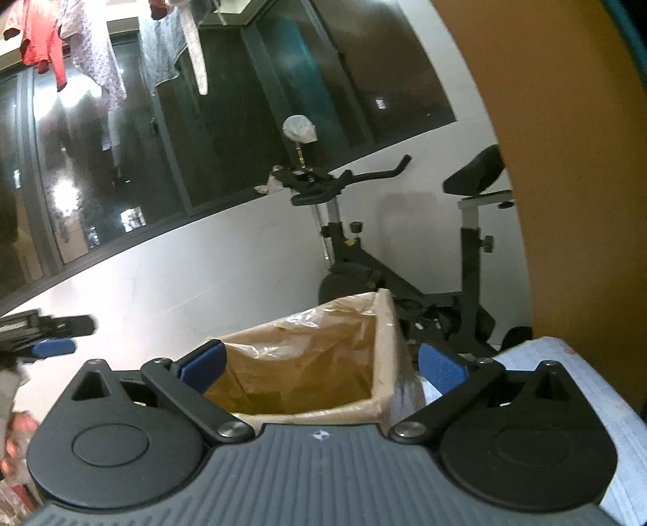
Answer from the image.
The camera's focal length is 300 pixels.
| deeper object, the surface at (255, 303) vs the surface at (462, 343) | The surface at (255, 303) |
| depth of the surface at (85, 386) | 6.5 centimetres |
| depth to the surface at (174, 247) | 116.9 centimetres |
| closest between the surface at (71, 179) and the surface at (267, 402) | The surface at (267, 402) |
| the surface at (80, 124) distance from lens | 99.9 centimetres |
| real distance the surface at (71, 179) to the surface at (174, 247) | 64.9 centimetres |
